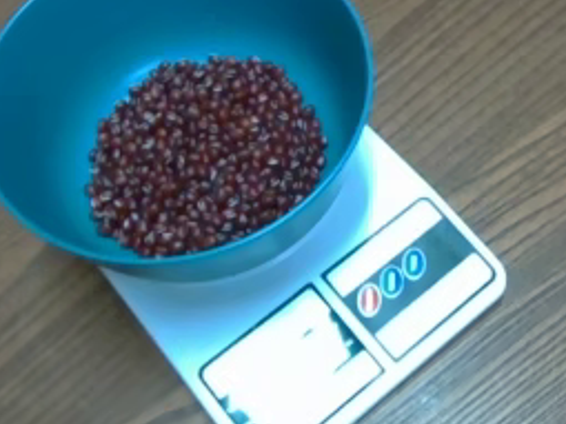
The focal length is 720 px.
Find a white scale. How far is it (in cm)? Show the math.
Location: (296, 338)
Opposite edges: (185, 381), (431, 188)
Size in pixels = sqrt((431 - 185)**2 + (381 - 188)**2) = 313 px
True size ~ 15.2 cm
Distance = focal length * true size / size in pixels = 720 * 15.2 / 313 = 35.0 cm
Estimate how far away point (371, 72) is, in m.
0.298
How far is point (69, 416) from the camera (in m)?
0.344
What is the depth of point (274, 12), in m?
0.358
